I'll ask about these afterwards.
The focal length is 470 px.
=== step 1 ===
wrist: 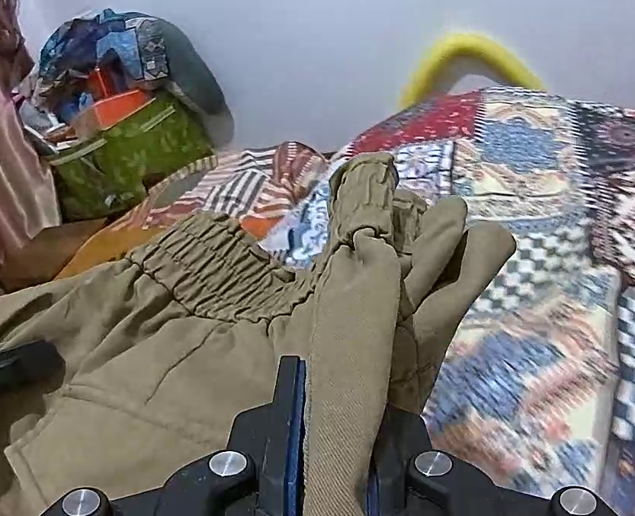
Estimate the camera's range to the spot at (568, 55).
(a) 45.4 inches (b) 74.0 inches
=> a
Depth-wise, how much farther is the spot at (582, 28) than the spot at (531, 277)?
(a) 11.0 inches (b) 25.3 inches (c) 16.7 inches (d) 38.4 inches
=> b
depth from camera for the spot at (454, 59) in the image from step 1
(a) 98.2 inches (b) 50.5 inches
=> b
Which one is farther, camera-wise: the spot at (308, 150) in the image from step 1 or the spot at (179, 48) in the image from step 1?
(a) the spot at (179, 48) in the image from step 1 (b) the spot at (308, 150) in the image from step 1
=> a
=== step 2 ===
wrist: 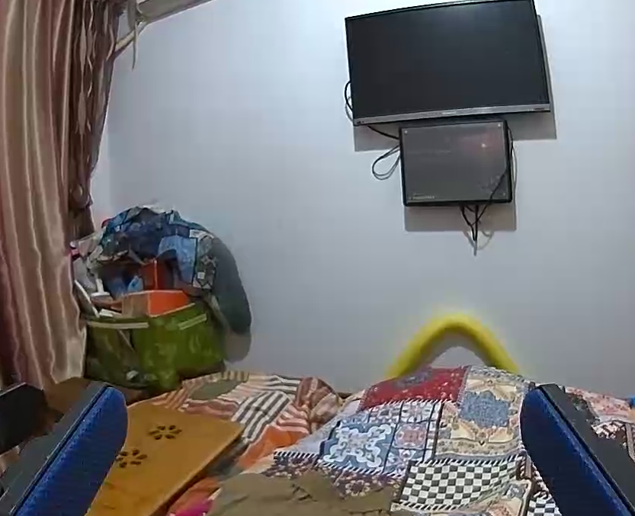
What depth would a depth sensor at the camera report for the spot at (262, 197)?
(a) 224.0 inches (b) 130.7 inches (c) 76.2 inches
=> c
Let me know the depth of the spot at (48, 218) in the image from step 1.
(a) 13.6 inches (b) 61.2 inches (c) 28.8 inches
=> b
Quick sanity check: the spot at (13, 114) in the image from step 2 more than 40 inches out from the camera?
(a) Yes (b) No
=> a
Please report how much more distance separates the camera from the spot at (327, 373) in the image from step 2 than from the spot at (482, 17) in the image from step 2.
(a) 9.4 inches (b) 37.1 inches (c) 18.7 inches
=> c
